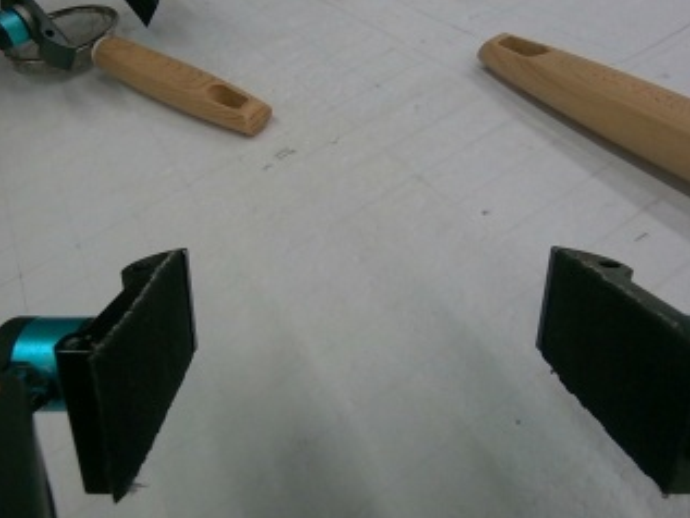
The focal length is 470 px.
Looking at this photo, what's the depth of pixel [617, 88] (inches)? Answer: 6.3 inches
hey which is further back, pixel [218, 299] or pixel [438, 432] Answer: pixel [218, 299]
Camera distance of pixel [310, 318] (inches)? Answer: 5.7 inches
Camera distance of pixel [440, 329] (inches)? Answer: 5.3 inches
What's the distance from my viewpoint to pixel [33, 96] (inches)? Answer: 10.3 inches
Judging from the image, how far is pixel [310, 318] from pixel [438, 432] (inches)? Answer: 1.9 inches
